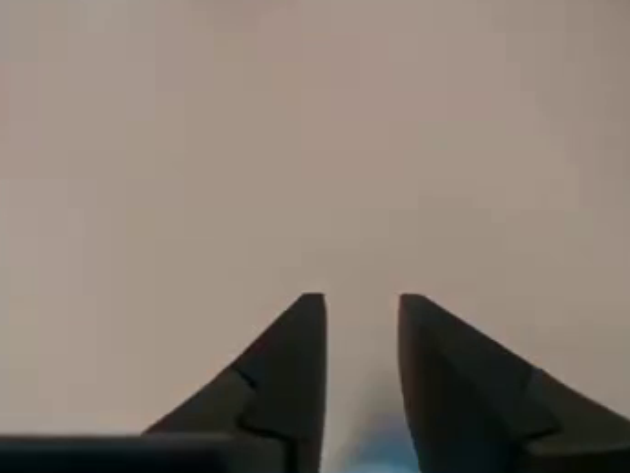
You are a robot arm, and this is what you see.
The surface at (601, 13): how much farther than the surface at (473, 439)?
22.4 cm
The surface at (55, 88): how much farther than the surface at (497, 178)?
6.2 cm
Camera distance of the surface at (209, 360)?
34.9 cm
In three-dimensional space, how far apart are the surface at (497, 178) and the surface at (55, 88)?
27.7 cm
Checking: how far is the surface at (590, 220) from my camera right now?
30.2 cm
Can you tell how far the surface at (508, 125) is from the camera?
31.1 cm
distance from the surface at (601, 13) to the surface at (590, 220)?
10.7 cm
